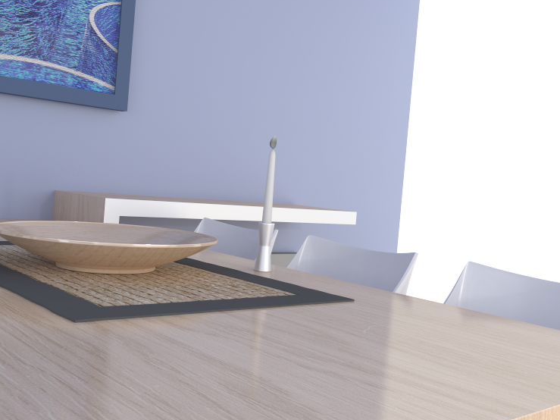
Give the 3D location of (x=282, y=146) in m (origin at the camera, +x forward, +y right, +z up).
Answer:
(3.51, 0.01, 0.33)

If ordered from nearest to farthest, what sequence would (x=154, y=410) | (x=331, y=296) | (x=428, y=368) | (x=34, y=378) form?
1. (x=154, y=410)
2. (x=34, y=378)
3. (x=428, y=368)
4. (x=331, y=296)

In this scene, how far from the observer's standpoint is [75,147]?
9.18ft

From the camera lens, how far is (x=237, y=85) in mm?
3292

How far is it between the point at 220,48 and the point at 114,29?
58 centimetres

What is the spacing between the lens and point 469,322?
1.23 m

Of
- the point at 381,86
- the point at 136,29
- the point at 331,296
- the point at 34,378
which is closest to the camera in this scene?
the point at 34,378

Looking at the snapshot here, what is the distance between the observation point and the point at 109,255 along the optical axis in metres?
1.35

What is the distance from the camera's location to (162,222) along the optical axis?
309 cm

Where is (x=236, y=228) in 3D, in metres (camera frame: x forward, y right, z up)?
(2.49, -0.16, -0.07)

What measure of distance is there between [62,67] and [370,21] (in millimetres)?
1885

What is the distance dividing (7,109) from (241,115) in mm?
1110

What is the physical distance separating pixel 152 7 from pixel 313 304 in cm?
208

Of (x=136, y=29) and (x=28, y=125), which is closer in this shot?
(x=28, y=125)

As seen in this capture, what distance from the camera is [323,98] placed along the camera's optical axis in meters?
3.67

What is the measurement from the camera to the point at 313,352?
0.92 metres

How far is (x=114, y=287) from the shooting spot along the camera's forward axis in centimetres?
129

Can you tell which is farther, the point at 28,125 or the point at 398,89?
the point at 398,89

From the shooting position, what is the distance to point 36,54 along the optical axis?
2.60 metres

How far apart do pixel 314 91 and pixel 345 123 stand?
0.29 metres

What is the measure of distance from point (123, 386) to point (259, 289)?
71cm

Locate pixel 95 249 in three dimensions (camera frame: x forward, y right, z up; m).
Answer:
(1.31, -0.36, -0.08)

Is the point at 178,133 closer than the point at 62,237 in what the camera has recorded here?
No
